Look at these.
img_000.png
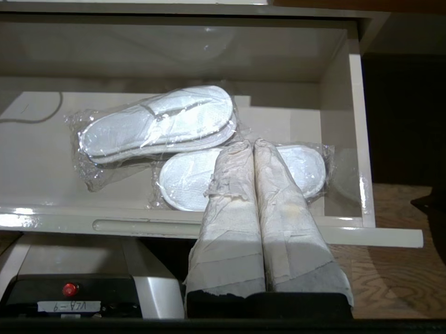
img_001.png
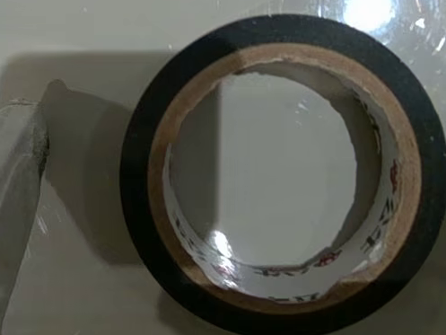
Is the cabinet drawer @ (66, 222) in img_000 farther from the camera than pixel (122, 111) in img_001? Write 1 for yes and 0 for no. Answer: 1
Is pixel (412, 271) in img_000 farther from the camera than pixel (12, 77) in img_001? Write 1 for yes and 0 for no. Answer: 1
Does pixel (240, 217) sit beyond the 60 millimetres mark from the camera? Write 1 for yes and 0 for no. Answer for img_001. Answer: 1
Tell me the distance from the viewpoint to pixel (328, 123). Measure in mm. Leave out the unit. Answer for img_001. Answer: 119
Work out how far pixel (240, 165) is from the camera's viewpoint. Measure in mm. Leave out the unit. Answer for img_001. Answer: 118
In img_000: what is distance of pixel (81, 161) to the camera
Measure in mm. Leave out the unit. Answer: 514
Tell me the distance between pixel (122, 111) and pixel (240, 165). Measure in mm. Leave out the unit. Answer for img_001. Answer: 26
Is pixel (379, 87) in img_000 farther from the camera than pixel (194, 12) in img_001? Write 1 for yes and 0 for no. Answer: 1
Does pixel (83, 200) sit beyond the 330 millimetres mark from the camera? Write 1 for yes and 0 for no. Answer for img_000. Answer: 1
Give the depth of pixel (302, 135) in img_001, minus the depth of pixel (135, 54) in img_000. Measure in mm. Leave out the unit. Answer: -366
